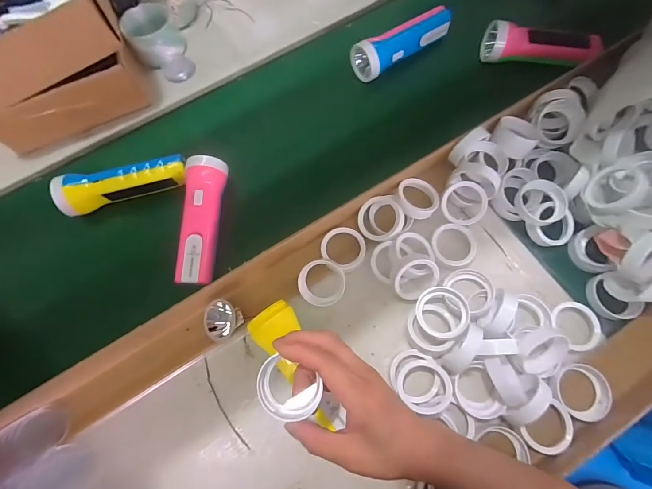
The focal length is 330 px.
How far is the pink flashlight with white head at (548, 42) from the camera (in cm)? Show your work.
Opposite edges: (480, 41), (603, 45)
Physical span ≈ 18.0 cm
Span in pixels = √((603 - 480)² + (45 - 41)²) = 123 px
Depth = focal length × physical span / span in pixels = 330 × 18.0 / 123 = 48.3 cm
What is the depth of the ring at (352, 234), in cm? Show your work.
Opposite edges: (320, 248), (366, 248)
Physical span ≈ 5.5 cm
Span in pixels = 366 - 320 = 46 px
Depth = focal length × physical span / span in pixels = 330 × 5.5 / 46 = 39.5 cm
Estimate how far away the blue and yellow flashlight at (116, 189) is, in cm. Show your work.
Opposite edges: (51, 199), (184, 175)
Physical span ≈ 17.9 cm
Span in pixels = √((184 - 51)² + (199 - 175)²) = 135 px
Depth = focal length × physical span / span in pixels = 330 × 17.9 / 135 = 43.8 cm
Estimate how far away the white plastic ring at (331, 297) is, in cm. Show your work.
Opposite edges: (297, 282), (346, 282)
Physical span ≈ 5.7 cm
Span in pixels = 346 - 297 = 49 px
Depth = focal length × physical span / span in pixels = 330 × 5.7 / 49 = 38.4 cm
